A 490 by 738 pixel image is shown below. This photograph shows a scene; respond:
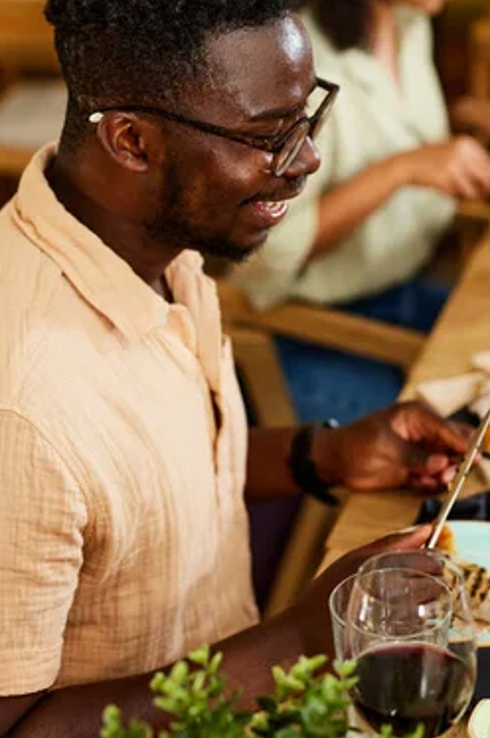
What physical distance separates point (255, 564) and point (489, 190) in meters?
0.65

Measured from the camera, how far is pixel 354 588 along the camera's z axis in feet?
3.75

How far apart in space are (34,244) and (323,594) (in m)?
0.38

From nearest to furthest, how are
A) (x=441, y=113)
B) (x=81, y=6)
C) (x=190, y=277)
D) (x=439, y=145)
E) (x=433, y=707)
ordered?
1. (x=433, y=707)
2. (x=81, y=6)
3. (x=190, y=277)
4. (x=439, y=145)
5. (x=441, y=113)

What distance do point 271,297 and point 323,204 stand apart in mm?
178

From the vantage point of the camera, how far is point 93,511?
1262 mm

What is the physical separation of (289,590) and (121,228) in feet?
2.40

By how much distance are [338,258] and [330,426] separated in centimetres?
81

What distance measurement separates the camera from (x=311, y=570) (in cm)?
200

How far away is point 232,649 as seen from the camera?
4.19 feet

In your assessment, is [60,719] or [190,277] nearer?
[60,719]

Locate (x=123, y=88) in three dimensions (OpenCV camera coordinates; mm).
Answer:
(-101, -234, 1261)

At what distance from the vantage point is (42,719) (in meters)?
1.21

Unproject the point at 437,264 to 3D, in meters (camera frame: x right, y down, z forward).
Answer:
(0.34, -0.19, 2.71)

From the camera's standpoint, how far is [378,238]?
246 centimetres

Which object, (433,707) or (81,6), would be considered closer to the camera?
(433,707)

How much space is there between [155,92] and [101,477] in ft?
1.05

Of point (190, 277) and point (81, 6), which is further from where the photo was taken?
point (190, 277)

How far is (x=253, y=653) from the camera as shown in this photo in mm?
1265

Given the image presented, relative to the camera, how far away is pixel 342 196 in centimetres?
230

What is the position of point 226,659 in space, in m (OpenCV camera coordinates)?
(-0.02, 0.24, 1.27)

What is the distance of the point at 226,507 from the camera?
1.51 meters

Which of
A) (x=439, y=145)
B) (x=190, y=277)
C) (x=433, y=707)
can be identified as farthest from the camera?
(x=439, y=145)
